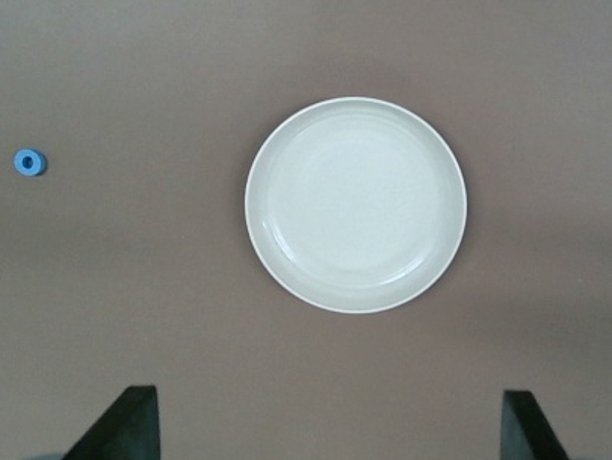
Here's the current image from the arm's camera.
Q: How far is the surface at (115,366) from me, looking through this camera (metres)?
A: about 0.625 metres
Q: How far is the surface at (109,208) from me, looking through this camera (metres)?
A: about 0.581 metres
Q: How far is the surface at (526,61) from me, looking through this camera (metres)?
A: about 0.493 metres
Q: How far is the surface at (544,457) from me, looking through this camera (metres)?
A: about 0.114 metres
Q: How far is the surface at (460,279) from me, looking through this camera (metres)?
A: about 0.552 metres
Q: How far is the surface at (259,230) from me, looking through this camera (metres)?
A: about 0.547 metres
